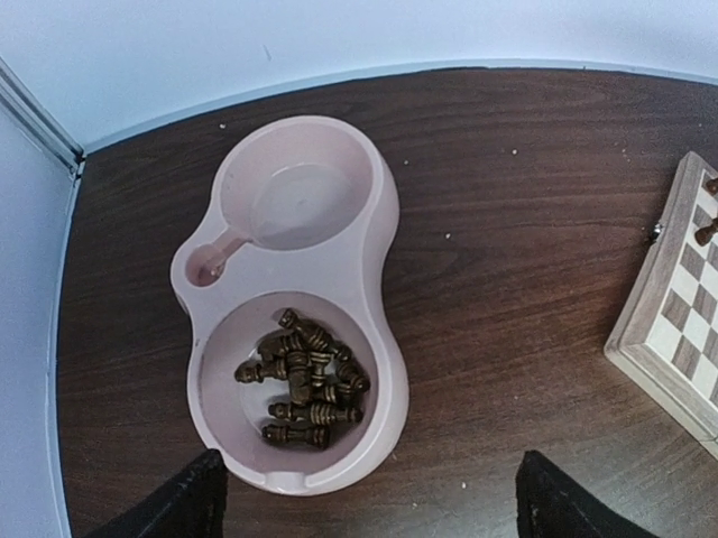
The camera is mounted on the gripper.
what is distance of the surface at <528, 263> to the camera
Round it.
~0.30 m

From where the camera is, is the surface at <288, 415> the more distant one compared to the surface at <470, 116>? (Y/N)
N

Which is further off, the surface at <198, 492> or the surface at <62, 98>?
the surface at <62, 98>

